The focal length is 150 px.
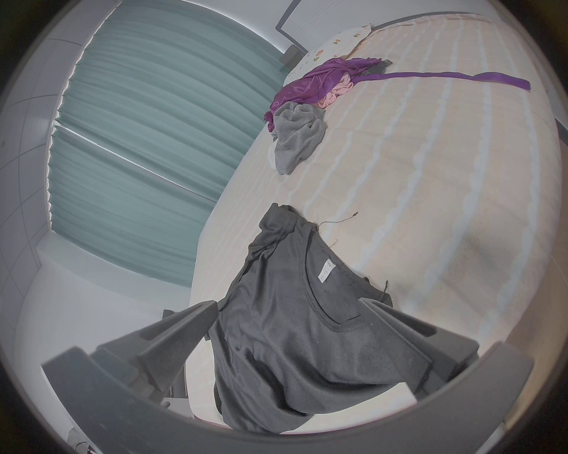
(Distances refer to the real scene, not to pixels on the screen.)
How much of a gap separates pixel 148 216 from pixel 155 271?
0.98m

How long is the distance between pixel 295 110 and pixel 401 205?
334 millimetres

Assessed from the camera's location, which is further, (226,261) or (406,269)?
(226,261)

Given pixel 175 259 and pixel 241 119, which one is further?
pixel 175 259

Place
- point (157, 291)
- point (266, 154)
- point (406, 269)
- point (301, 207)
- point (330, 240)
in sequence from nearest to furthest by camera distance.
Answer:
point (406, 269) → point (330, 240) → point (301, 207) → point (266, 154) → point (157, 291)

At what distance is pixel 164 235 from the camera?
1617mm

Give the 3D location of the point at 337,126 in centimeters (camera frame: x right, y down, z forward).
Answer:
(13.3, -24.7, 32.3)

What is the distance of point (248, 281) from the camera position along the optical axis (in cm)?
34.1

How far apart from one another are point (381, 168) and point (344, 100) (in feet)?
1.02

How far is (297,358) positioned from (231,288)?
28.7 cm

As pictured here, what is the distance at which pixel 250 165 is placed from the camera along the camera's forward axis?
2.753 ft

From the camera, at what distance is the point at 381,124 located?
0.718 feet

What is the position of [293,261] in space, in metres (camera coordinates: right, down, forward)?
(0.018, 0.061, 0.271)

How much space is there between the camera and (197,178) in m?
1.42

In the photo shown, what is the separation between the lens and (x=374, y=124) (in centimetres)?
23.2

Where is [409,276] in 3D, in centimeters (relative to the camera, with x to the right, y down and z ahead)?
(13.3, 5.2, 12.9)

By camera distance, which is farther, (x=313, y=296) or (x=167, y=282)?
(x=167, y=282)

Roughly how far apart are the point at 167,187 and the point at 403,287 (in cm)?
188.3

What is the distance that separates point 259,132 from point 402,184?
155.9cm

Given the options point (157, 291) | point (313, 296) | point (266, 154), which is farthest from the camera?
point (157, 291)

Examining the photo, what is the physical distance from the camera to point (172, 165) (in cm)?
125.6

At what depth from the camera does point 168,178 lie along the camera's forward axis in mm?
1304

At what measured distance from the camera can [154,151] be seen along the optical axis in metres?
1.12
